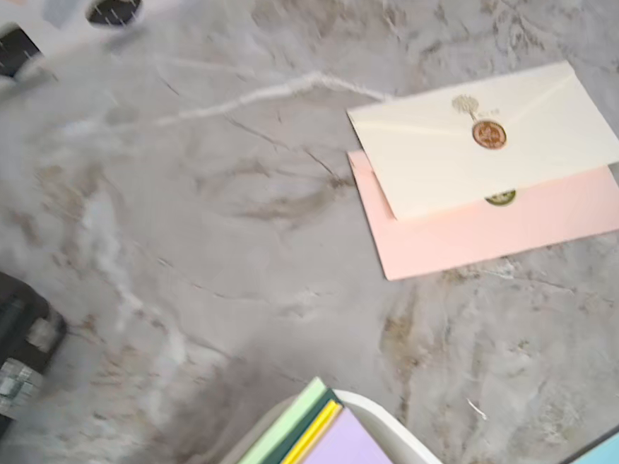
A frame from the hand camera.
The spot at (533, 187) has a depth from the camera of 40.1 centimetres.
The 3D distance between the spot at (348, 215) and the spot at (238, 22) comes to 20.6 centimetres.
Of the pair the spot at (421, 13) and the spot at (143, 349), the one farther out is the spot at (421, 13).
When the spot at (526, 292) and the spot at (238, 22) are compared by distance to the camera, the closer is the spot at (526, 292).
